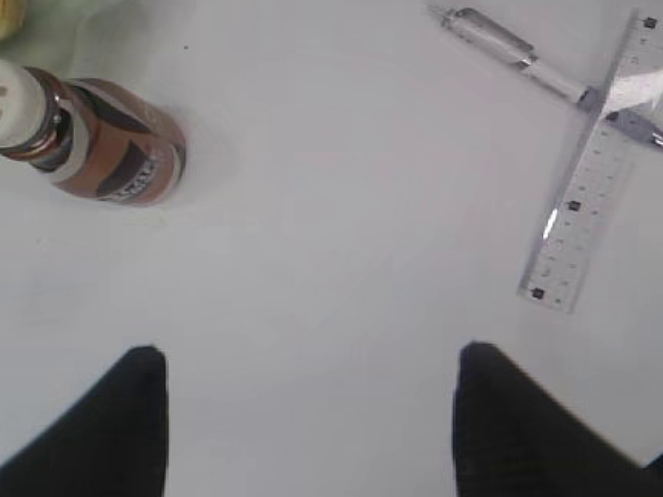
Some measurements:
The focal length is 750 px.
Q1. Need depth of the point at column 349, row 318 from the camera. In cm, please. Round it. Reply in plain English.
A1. 42 centimeters.

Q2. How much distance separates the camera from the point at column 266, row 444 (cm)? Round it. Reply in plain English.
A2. 42 centimeters, roughly.

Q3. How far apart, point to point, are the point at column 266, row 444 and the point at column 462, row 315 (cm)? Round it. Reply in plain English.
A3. Around 13 centimeters.

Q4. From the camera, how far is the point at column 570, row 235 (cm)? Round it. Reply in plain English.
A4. About 40 centimeters from the camera.

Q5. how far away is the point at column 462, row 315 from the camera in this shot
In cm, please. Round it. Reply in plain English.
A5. The depth is 41 centimeters.

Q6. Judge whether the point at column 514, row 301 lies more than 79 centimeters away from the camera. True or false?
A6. false

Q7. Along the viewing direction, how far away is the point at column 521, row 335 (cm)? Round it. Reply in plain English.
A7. 41 centimeters.

